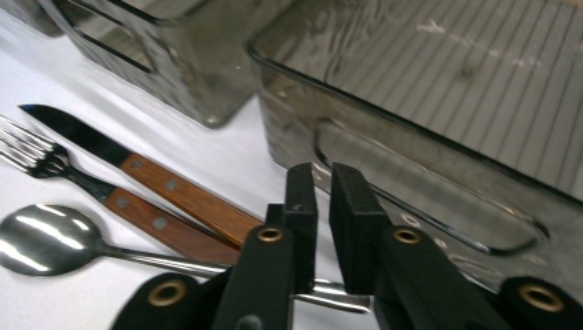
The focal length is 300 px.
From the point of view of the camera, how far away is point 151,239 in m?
0.156

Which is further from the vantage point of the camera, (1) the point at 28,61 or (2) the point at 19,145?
(1) the point at 28,61

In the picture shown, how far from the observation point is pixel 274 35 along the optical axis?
123 mm

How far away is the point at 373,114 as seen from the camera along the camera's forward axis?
9.5cm

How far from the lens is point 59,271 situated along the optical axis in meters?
0.148

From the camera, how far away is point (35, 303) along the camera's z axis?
14.4cm

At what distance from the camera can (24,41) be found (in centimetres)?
25.1

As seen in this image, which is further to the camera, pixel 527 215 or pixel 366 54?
pixel 366 54

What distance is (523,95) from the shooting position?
189 millimetres

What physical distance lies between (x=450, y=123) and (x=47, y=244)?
0.233m

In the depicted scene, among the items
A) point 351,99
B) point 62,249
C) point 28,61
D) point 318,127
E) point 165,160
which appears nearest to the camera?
point 351,99

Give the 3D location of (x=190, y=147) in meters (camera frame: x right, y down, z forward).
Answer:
(-0.062, -0.011, 0.184)

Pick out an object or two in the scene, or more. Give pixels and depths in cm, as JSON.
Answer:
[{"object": "knife", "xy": [172, 193], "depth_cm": 15.8}, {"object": "spoon", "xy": [41, 237], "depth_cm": 15.0}]

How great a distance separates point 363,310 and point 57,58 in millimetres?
286

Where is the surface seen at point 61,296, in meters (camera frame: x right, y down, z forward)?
(-0.112, 0.064, 0.145)

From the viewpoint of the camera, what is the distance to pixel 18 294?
0.147m

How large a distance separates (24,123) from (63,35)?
95 mm

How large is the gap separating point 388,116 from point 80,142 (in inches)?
7.45
